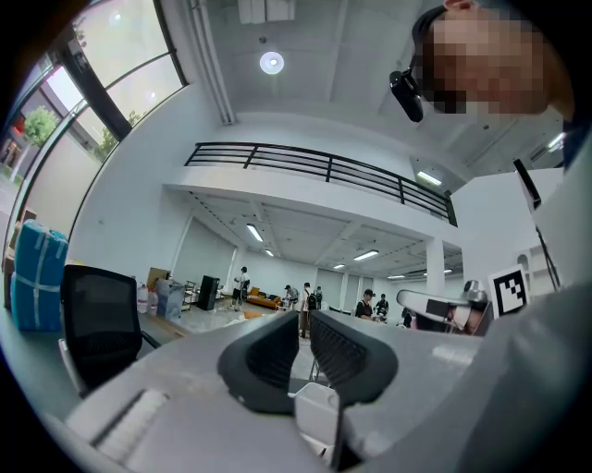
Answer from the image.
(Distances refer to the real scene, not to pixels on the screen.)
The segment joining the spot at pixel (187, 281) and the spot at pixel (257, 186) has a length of 3.413 metres.
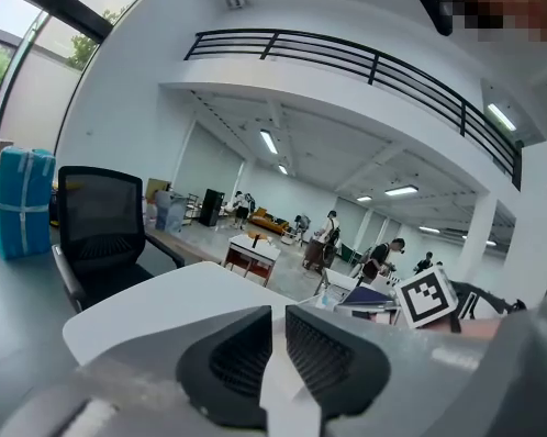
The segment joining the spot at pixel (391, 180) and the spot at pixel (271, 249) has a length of 3.271 metres.
